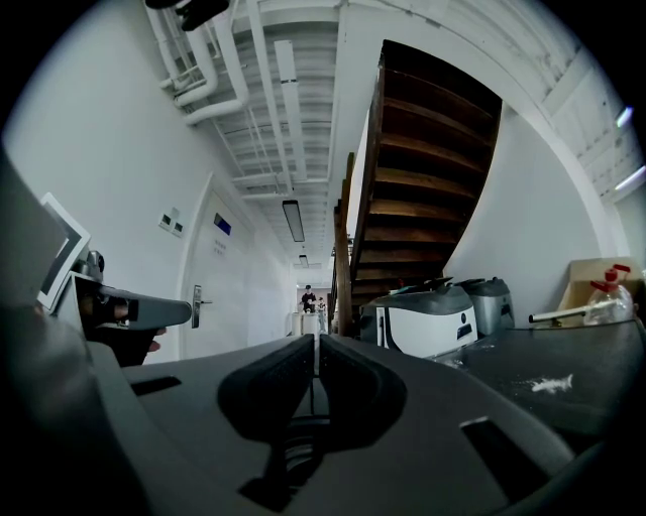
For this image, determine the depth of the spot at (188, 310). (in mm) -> 135 millimeters.
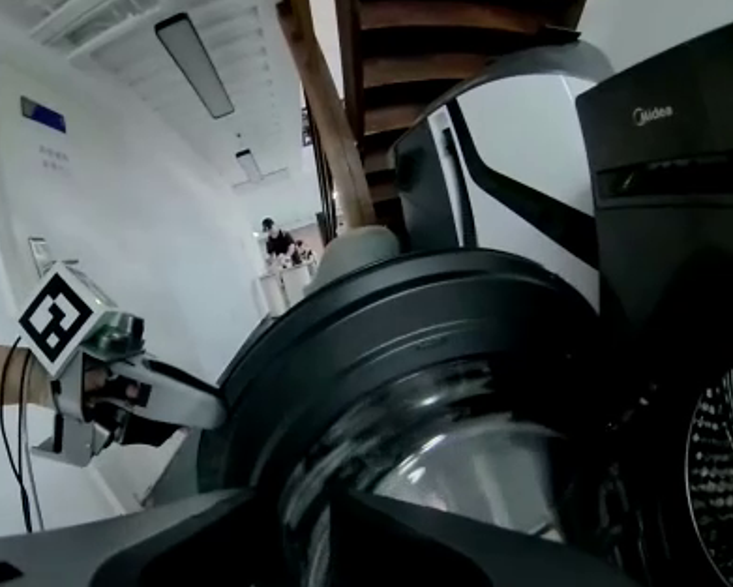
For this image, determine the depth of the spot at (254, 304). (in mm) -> 3915 millimeters.
